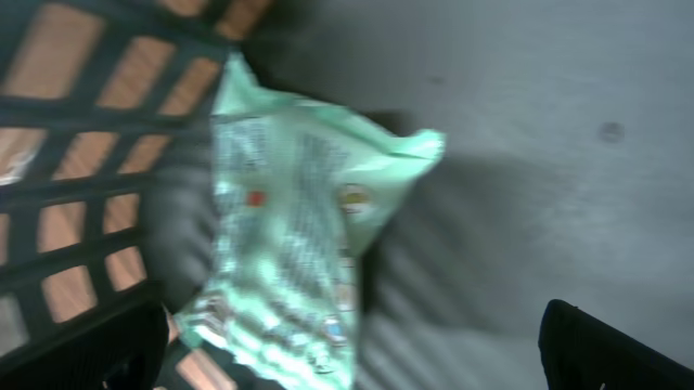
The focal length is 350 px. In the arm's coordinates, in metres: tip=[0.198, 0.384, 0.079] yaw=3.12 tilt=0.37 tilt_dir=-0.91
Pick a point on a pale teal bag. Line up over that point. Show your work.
Pale teal bag: pixel (317, 173)
Going straight down, the gripper lands at: (378, 254)
Offset right in the picture ≈ -0.015 m
Offset up in the picture ≈ 0.037 m
Picture right, in the arm's axes = (cos(yaw), sin(yaw)) = (cos(3.12), sin(3.12)) = (-1.000, 0.022)
Picture up, in the arm's axes = (-sin(yaw), cos(yaw)) = (-0.022, -1.000)
Move = offset right · picture right + offset up · picture up = -0.015 · (-1.000, 0.022) + 0.037 · (-0.022, -1.000) = (0.014, -0.037) m
Goal = tip + move = (0.198, 0.384) + (0.014, -0.037) = (0.212, 0.347) m
Distance to move = √(0.014² + (-0.037)²) = 0.040 m
Lined up already (within 0.02 m)? 0.040 ≥ 0.02, so no
